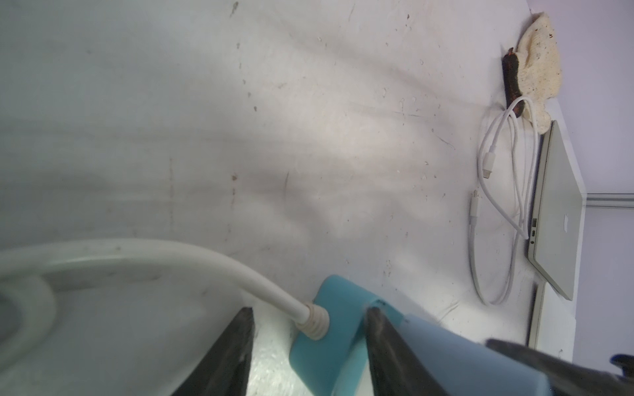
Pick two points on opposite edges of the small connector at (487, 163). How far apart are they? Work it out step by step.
True size ≈ 2.6 cm
Opposite edges: (485, 177), (490, 151)
Apparent size = sqrt((490 - 485)^2 + (177 - 151)^2) = 26 px
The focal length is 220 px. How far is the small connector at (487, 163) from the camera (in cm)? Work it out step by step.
Depth = focal length * true size / apparent size = 220 * 2.6 / 26 = 22.0 cm
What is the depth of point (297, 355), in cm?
10.7
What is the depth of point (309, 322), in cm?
10.6
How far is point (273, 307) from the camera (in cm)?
10.6
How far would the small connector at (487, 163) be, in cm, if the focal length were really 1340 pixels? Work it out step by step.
Depth = focal length * true size / apparent size = 1340 * 2.6 / 26 = 134.0 cm
